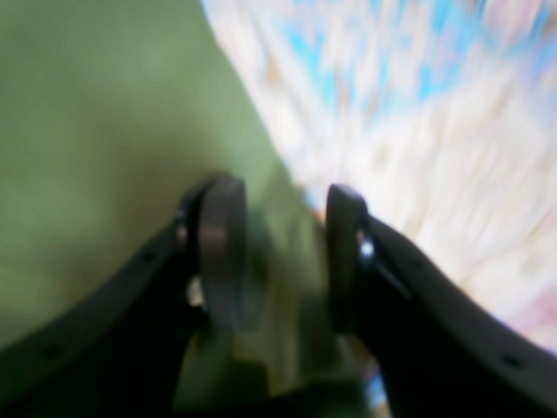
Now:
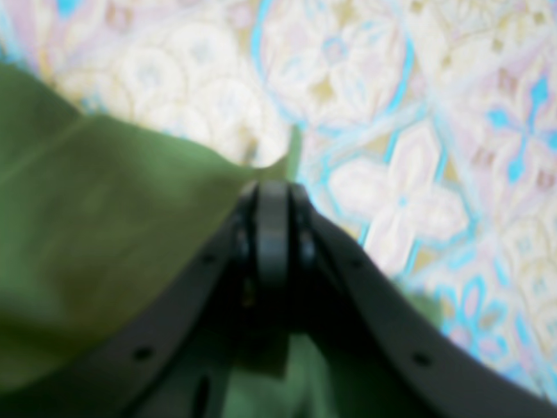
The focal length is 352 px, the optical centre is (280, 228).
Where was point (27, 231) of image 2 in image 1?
out of view
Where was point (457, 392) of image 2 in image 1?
on the gripper
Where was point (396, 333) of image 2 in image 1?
on the gripper
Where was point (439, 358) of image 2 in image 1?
on the gripper
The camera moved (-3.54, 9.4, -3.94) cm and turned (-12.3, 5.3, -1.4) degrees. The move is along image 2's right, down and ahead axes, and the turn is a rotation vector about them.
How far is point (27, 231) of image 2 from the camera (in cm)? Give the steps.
In image 1: out of view, so can't triangulate
Estimated depth ≈ 14.0 cm
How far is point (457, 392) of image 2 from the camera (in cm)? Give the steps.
In image 1: it moves with the camera, so can't triangulate
Estimated depth ≈ 5.1 cm
